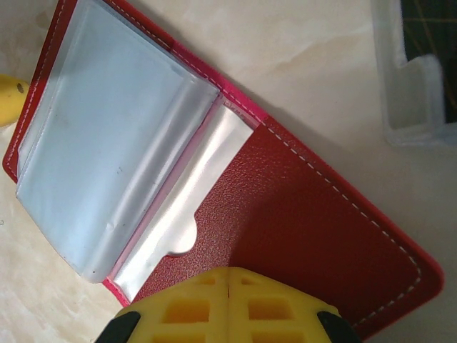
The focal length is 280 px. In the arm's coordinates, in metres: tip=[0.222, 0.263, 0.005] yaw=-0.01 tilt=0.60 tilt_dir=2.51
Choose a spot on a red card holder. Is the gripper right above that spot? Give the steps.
Red card holder: at (280, 217)
Going straight down, the gripper lands at: (230, 280)
Error right in the image: about 0.018 m
Error up in the image: about 0.023 m
Image right, in the arm's axes = (cos(yaw), sin(yaw)) = (cos(-0.01), sin(-0.01)) = (1.000, -0.010)
Image up, in the arm's axes = (-sin(yaw), cos(yaw)) = (0.010, 1.000)
Move = error right * image right + error up * image up = 0.018 * (1.000, -0.010) + 0.023 * (0.010, 1.000) = (0.018, 0.023) m
Goal = tip + move = (0.222, 0.263) + (0.018, 0.023) = (0.240, 0.286) m
Distance to move = sqrt(0.018^2 + 0.023^2) = 0.029 m
Lined up (within 0.02 m)? 0.029 >= 0.02, so no
